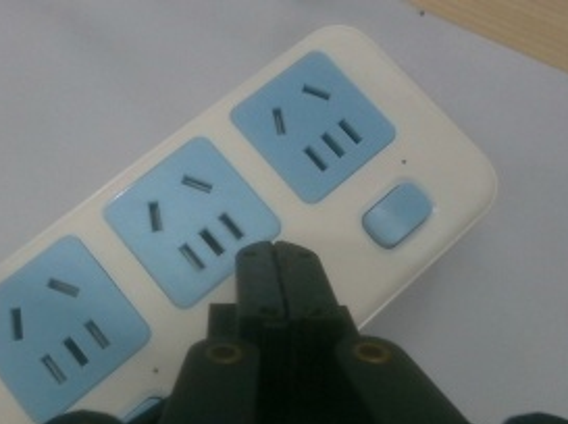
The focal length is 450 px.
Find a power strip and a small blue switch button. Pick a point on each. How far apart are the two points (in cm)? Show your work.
Power strip: pixel (325, 163), depth ≈ 12.0 cm
Small blue switch button: pixel (400, 213), depth ≈ 11.7 cm
Difference across the image ≈ 2.3 cm
Depth difference = 12.0 - 11.7 = 0.3 cm
Total distance = √(difference across the image² + depth difference²) = √(2.3² + 0.3²) = 2.3 cm
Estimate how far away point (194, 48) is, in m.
0.159
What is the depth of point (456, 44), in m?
0.165
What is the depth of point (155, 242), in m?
0.113
